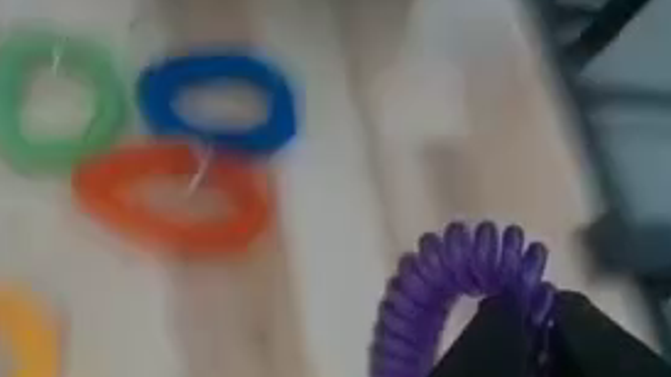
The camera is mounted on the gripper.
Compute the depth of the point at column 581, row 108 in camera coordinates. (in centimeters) 36.9 centimeters from the camera.
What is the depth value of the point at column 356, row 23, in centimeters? About 34.8 centimeters.
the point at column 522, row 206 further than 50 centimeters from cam No
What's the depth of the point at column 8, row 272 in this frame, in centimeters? 24.7 centimeters, roughly.
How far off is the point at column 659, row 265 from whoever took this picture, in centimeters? Approximately 32.0 centimeters.
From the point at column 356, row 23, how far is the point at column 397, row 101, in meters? That's roughly 0.042 meters.
